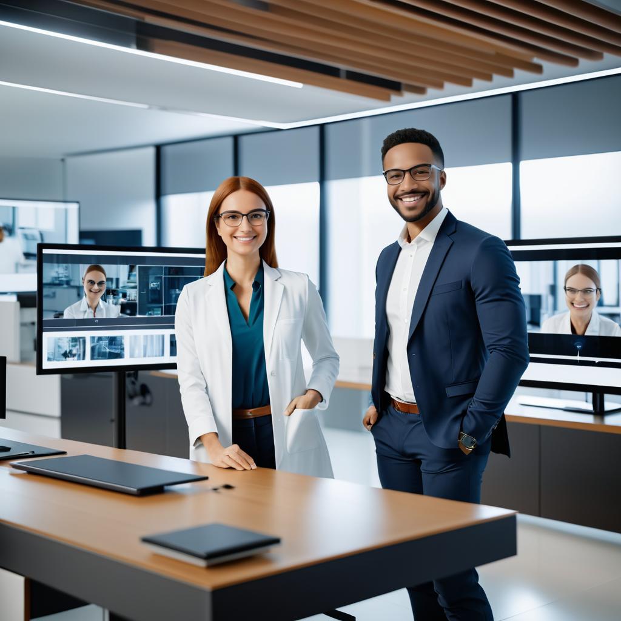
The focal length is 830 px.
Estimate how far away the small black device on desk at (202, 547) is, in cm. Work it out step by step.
Edge pixels: (141, 537), (280, 542)
Physical span ≈ 23.1 cm
Span in pixels = sqrt((280 - 141)^2 + (542 - 537)^2) = 139 px
Distance = focal length * physical span / span in pixels = 830 * 23.1 / 139 = 137.9 cm
